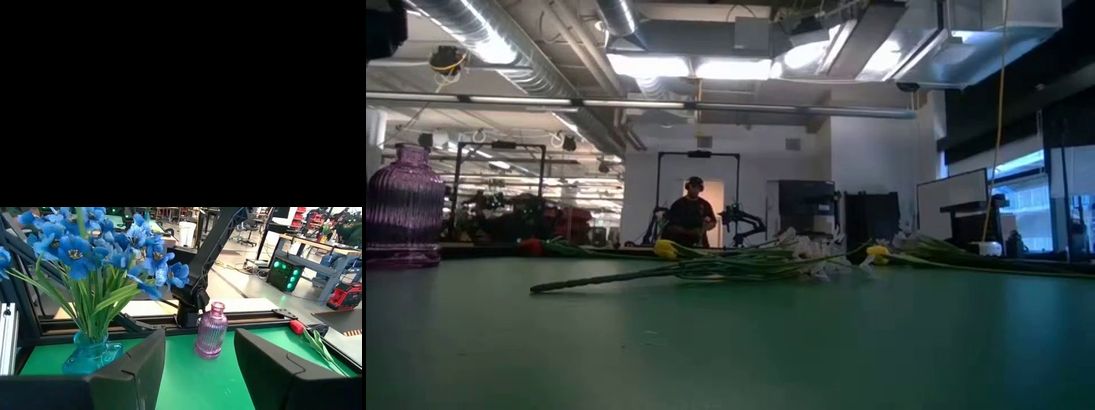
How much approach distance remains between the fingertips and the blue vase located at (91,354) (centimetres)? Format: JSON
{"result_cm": 11.6}
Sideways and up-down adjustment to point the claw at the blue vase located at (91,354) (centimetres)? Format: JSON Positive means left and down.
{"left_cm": 13.4, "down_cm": 9.4}
